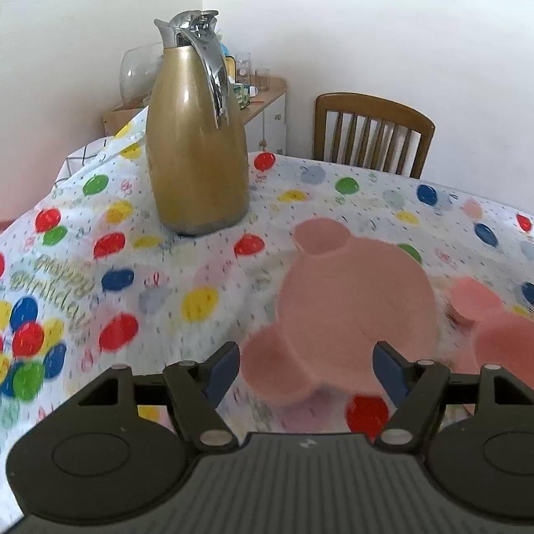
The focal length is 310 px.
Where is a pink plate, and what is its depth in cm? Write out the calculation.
Location: (350, 293)
Edges: (280, 291), (436, 328)
Apparent size = sqrt((436 - 280)^2 + (328 - 291)^2) = 160 px
True size: about 16.0 cm
Depth = focal length * true size / apparent size = 310 * 16.0 / 160 = 31.0 cm
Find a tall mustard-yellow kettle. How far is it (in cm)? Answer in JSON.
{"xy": [194, 127], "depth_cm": 30.5}
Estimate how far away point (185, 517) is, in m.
0.04
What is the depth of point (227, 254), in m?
0.36
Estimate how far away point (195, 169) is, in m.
0.34
